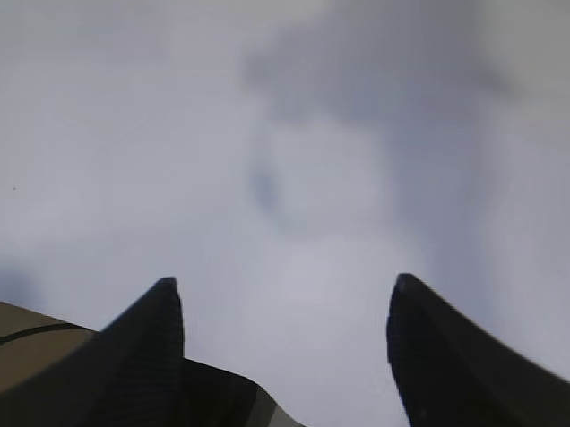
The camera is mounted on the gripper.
<question>Which is nearer in depth, point (172, 355) or point (260, 385)?</question>
<answer>point (172, 355)</answer>
<question>Depth to point (558, 265), please. [mm]</question>
<answer>315</answer>
<question>Straight-line distance, point (260, 385) to point (197, 162) (mm)?</question>
<answer>183</answer>
<question>Point (172, 355) from point (307, 65), distance (mm)?</question>
<answer>251</answer>
<question>Guess how far point (197, 162) is from the lens. [mm]</question>
<answer>336</answer>
<question>Let me know whether point (357, 377) is farther from the camera than 200 millimetres.</question>
<answer>yep</answer>
<question>how far away is point (299, 51) from the camera in this shot
[mm]</question>
<answer>312</answer>
<question>What's the length of the vector from point (299, 51) to point (558, 265) (mm)?</question>
<answer>239</answer>
